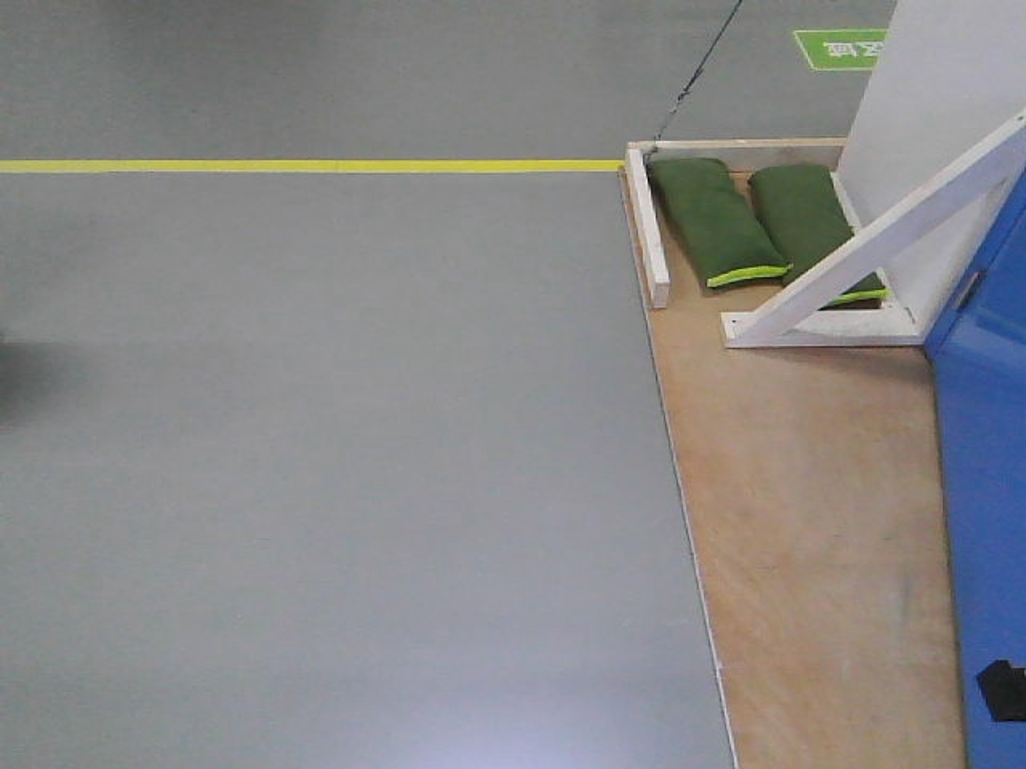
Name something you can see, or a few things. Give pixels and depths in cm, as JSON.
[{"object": "white diagonal wooden brace", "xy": [819, 284], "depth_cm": 158.0}]
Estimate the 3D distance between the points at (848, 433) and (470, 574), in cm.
80.4
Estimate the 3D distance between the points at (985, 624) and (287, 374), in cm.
134.2
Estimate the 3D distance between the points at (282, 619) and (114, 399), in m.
0.67
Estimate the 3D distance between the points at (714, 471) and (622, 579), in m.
0.28
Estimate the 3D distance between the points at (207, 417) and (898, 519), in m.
1.36
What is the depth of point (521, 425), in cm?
159.4
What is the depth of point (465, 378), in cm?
168.6
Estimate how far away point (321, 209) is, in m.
2.06
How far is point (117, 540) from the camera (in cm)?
144.5
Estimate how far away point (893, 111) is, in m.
1.74
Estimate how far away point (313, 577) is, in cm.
139.5
